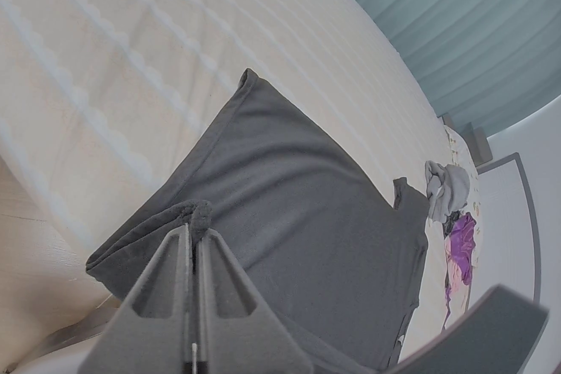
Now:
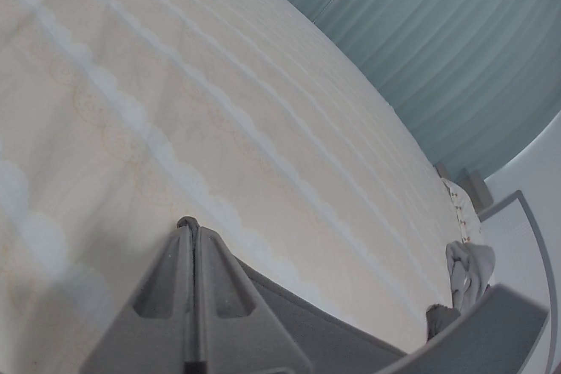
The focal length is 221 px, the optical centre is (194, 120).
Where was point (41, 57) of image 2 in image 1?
[183, 0]
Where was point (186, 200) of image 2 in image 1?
[248, 55]
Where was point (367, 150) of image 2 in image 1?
[350, 67]
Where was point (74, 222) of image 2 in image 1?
[215, 55]
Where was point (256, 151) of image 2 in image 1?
[275, 46]
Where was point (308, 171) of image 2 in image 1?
[302, 61]
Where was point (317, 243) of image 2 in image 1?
[304, 89]
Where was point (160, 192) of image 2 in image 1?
[239, 51]
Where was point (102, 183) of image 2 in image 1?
[221, 45]
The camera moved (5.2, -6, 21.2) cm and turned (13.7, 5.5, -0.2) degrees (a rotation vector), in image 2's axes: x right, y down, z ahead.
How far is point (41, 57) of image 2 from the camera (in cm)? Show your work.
Same point in image 1: (183, 0)
Lens distortion: too large to triangulate
Depth ≈ 12.3 cm
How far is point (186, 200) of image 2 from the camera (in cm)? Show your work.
Same point in image 1: (248, 55)
Lens distortion: small
Corrected for the turn = (248, 55) rotated by (-13.7, -5.5, 0.2) degrees = (224, 110)
Shift in y = 110 − 200 = -90 px
Pixels from centre = 110 − 120 = -10 px
Depth = (focal length × move down − pixels from centre × move ahead) ÷ shift = (221 × (-6) − (-10) × 21.2) ÷ (-90) = (-1326 − (-212)) ÷ (-90) = -1114 ÷ (-90) = 12.4 cm
